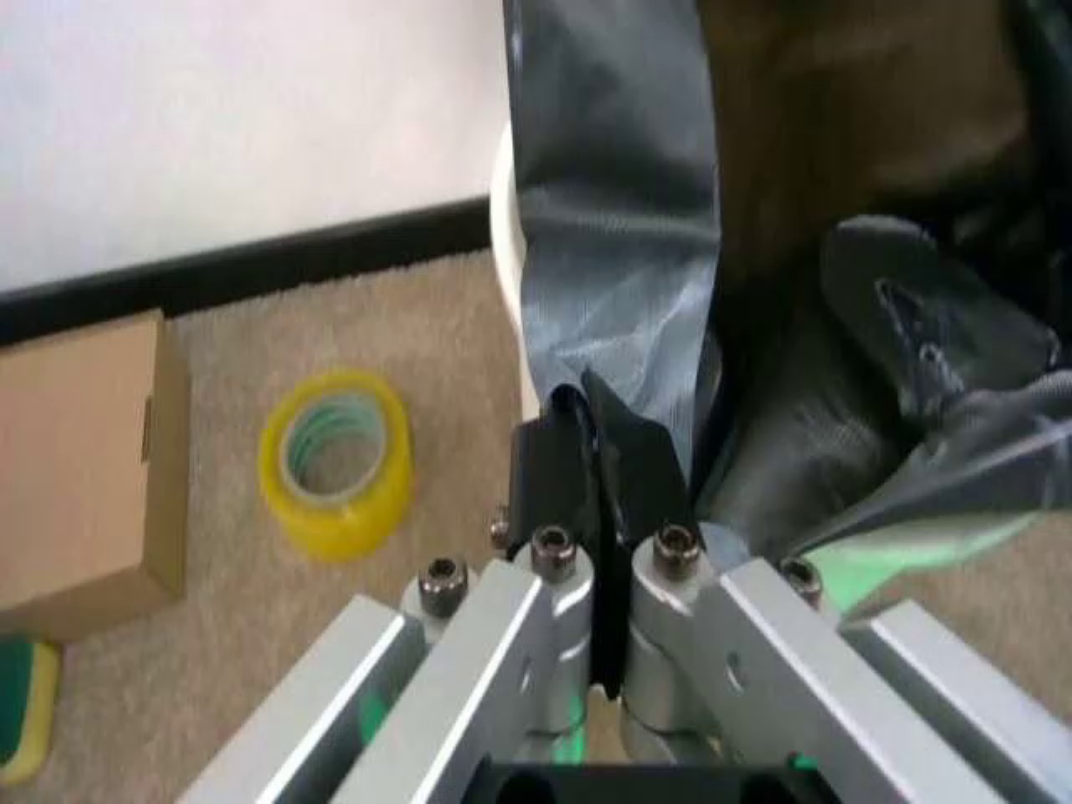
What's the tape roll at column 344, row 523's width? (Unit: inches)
4.8 in

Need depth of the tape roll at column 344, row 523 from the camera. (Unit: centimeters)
42.5 cm

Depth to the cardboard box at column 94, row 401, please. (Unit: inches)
17.2 in

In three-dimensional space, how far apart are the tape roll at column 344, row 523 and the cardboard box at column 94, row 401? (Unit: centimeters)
21.9 cm

